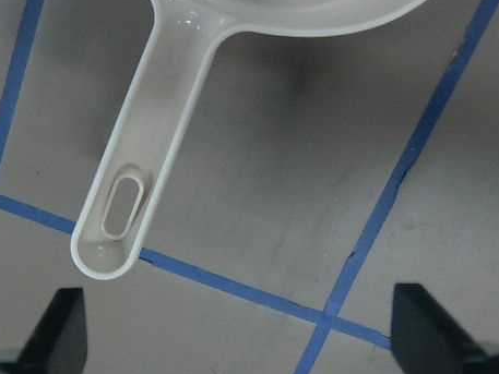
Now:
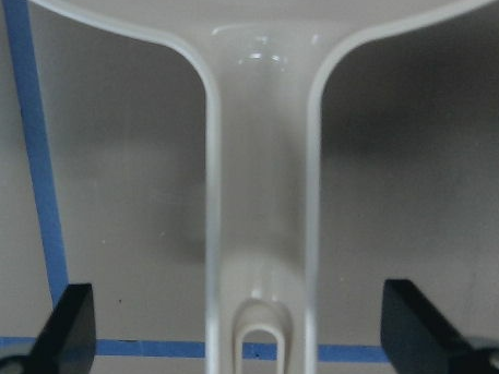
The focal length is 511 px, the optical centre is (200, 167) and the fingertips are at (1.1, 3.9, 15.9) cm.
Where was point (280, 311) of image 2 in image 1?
[147, 175]
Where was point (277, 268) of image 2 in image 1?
[154, 150]
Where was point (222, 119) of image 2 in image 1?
[154, 50]
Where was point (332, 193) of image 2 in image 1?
[211, 148]
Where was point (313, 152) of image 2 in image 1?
[198, 84]
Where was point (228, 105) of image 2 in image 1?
[161, 43]
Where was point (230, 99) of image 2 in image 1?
[164, 40]
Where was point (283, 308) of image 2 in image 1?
[150, 174]
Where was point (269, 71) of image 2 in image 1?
[191, 33]
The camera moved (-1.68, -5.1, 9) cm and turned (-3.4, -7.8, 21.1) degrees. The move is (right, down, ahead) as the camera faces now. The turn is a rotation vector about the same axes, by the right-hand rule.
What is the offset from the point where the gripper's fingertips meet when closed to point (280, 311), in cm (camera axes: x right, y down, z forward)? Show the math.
In image 1: (147, 175)
Lens distortion: small
Without the rotation = (147, 175) rotated by (3.4, 7.8, -21.1) degrees = (216, 151)
Parallax in y = 151 - 311 = -160 px
Pixels from centre = 151 - 167 = -16 px
Depth = (focal length * move down - pixels from centre * move ahead) / parallax = (511 * (-5.1) - (-16) * 9) / (-160) = (-2606.1 - (-144)) / (-160) = -2462.1 / (-160) = 15.4 cm
Right of the camera = (x - centre x) * depth / focal length = (280 - 200) * 15.4 / 511 = 2.4 cm
Down from the camera = (y - centre y) * depth / focal length = (311 - 167) * 15.4 / 511 = 4.3 cm
Offset = (right, down, depth) - fingertips = (2.4, 4.3, 15.4) - (1.1, 3.9, 15.9) = (1.3, 0.4, -0.5) cm
Between the fingers? yes
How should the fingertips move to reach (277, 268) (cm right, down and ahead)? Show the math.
In image 1: (154, 150)
Lens distortion: small
Without the rotation = (154, 150) rotated by (3.4, 7.8, -21.1) degrees = (214, 125)
Parallax in y = 125 - 268 = -143 px
Pixels from centre = 125 - 167 = -42 px
Depth = (focal length * move down - pixels from centre * move ahead) / parallax = (511 * (-5.1) - (-42) * 9) / (-143) = (-2606.1 - (-378)) / (-143) = -2228.1 / (-143) = 15.6 cm
Right of the camera = (x - centre x) * depth / focal length = (277 - 200) * 15.6 / 511 = 2.4 cm
Down from the camera = (y - centre y) * depth / focal length = (268 - 167) * 15.6 / 511 = 3.1 cm
Offset = (right, down, depth) - fingertips = (2.4, 3.1, 15.6) - (1.1, 3.9, 15.9) = (1.3, -0.8, -0.3) cm
Between the fingers? yes
